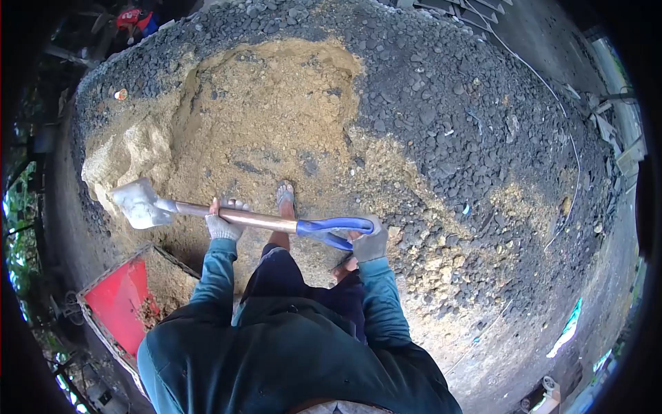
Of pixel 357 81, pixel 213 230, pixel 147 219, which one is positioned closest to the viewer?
pixel 213 230

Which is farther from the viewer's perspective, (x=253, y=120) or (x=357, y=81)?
(x=253, y=120)

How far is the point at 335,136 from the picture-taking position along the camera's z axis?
1.10 m

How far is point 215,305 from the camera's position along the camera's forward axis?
0.34 meters

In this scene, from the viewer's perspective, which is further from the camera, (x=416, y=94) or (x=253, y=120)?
(x=253, y=120)

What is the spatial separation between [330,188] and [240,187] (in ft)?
1.85

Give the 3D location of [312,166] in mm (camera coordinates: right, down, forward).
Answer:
(-93, -242, 1208)

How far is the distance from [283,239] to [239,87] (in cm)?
85.7

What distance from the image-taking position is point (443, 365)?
137.0 centimetres

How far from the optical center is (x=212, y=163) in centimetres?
118.4

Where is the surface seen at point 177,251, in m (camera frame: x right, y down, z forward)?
(-1.104, 0.313, 1.243)

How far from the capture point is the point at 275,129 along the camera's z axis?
115.9 centimetres

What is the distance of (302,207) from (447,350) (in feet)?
5.52

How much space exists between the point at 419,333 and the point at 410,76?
63.19 inches

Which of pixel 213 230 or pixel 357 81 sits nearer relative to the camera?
pixel 213 230

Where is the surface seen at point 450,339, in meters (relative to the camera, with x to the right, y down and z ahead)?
(0.994, 1.059, 1.274)

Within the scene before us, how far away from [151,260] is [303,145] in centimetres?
113.8

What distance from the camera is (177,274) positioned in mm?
857

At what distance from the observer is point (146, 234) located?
104.7 cm

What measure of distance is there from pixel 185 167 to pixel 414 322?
1.83 metres

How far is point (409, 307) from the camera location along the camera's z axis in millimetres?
1258

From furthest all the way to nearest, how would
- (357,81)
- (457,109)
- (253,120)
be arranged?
(253,120), (357,81), (457,109)

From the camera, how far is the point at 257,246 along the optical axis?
4.189 feet
